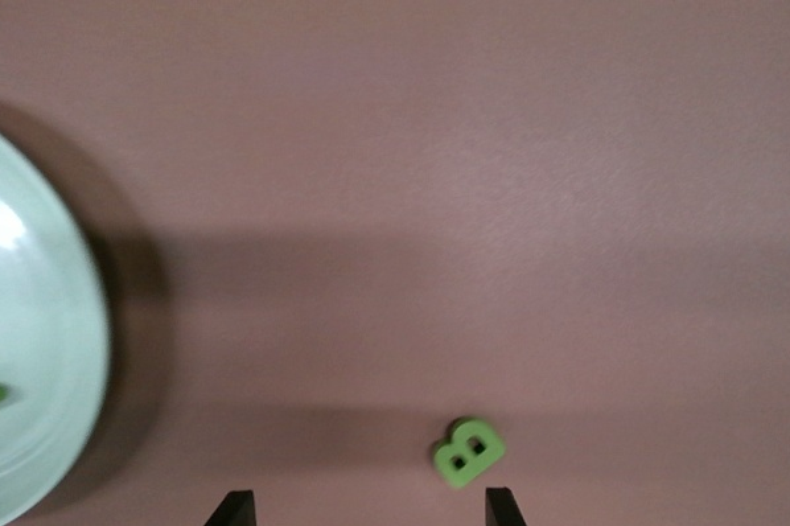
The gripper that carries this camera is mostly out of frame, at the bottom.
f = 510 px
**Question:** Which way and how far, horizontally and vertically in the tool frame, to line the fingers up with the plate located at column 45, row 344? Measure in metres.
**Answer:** left by 0.150 metres and up by 0.041 metres

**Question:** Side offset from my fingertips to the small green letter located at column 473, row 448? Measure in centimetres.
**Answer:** right by 4.5 centimetres

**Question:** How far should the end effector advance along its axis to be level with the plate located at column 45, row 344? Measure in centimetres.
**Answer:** 7.0 centimetres

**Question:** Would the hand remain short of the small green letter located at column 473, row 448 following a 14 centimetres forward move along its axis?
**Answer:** no

